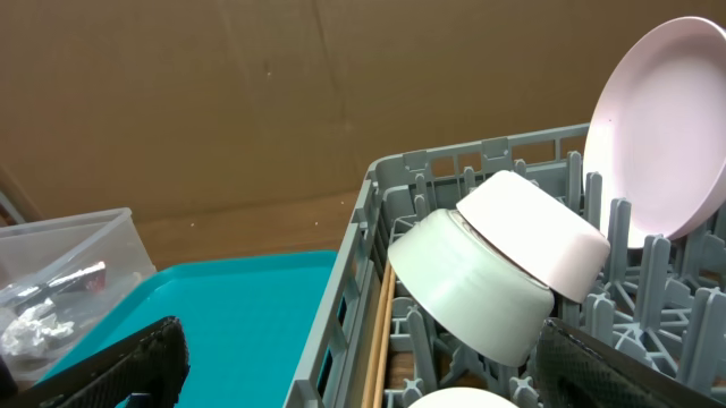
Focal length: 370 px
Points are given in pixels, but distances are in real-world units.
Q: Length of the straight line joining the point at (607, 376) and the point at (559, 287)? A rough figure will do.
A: Approximately 187 mm.
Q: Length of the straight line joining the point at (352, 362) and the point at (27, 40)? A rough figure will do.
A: Approximately 783 mm.
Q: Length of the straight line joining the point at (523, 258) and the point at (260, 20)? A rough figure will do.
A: Approximately 501 mm.
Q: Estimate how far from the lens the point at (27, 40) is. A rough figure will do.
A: Approximately 628 mm.
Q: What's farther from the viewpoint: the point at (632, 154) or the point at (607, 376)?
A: The point at (632, 154).
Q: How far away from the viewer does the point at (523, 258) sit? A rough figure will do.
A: Approximately 238 mm.
